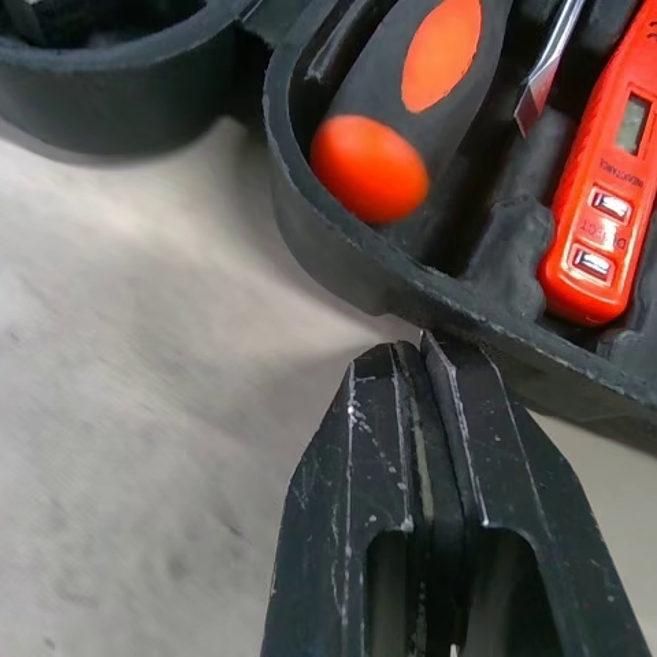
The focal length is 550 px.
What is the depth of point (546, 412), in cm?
10.9
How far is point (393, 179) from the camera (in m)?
0.092
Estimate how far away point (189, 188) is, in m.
0.107
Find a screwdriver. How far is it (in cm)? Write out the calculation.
Pixel: (411, 95)
Endpoints: (354, 64), (469, 128)
Size in pixels = sqrt((469 - 354)^2 + (128 - 64)^2) = 132 px
Physical size: about 2.4 cm
Distance = focal length * physical size / size in pixels = 550 * 2.4 / 132 = 10.0 cm
